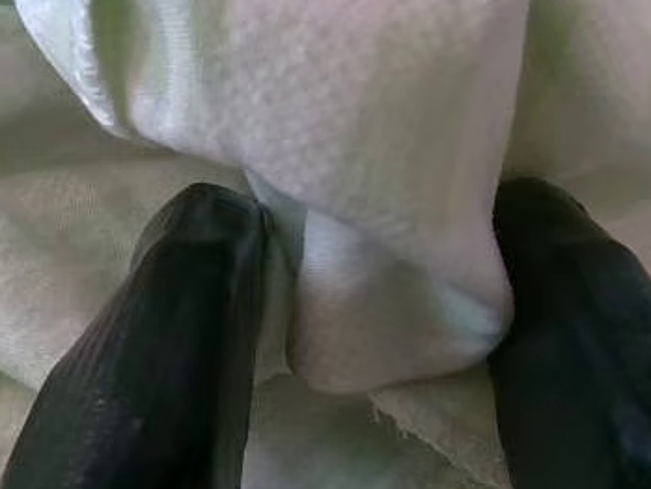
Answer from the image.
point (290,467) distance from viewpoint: 4.1 inches
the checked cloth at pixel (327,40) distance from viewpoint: 2.3 inches
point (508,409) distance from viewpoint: 3.2 inches
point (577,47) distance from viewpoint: 2.9 inches
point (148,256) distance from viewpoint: 2.8 inches
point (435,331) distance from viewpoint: 3.2 inches
